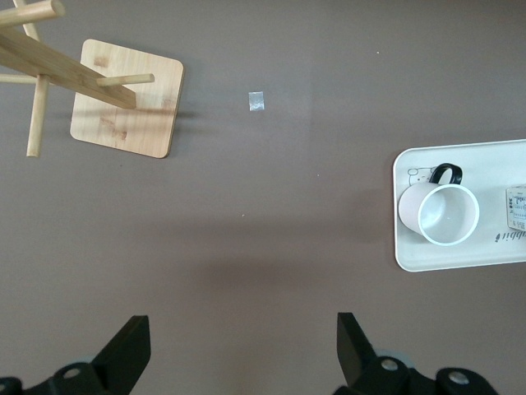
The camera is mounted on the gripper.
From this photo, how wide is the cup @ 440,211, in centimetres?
around 10.3 cm
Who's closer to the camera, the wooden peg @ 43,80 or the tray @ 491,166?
the wooden peg
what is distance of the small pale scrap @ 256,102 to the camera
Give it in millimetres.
around 528 mm
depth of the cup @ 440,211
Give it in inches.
around 22.2 in
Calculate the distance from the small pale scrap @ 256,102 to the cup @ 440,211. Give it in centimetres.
around 37.7 cm
